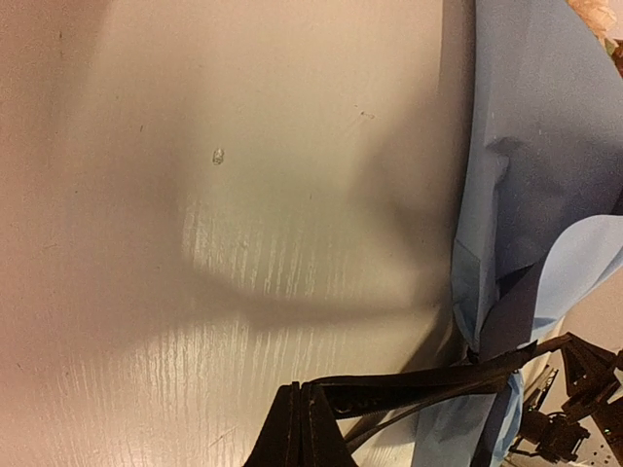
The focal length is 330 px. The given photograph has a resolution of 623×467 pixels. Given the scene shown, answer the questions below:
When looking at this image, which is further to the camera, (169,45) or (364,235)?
(364,235)

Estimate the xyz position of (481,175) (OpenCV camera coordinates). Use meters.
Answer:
(0.095, -0.028, 0.158)

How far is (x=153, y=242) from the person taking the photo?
95 millimetres

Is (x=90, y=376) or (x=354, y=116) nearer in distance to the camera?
(x=90, y=376)

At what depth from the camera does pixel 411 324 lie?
7.06 inches

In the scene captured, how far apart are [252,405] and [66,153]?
121 millimetres

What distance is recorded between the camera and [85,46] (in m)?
0.070

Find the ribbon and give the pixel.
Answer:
(419, 383)

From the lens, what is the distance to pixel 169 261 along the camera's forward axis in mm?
99

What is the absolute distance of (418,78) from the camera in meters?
0.140

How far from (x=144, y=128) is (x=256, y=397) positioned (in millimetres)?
115

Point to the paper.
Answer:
[525, 165]

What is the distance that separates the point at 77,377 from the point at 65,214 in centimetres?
5.6

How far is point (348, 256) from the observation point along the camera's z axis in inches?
5.50

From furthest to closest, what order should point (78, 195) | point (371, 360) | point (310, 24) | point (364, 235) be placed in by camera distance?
point (371, 360), point (364, 235), point (310, 24), point (78, 195)

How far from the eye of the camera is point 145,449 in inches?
4.18

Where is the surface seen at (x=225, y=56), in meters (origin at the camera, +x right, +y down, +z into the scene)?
(-0.025, -0.054, 0.093)

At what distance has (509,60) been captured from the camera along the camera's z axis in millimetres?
146

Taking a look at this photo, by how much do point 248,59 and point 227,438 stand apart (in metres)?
0.154
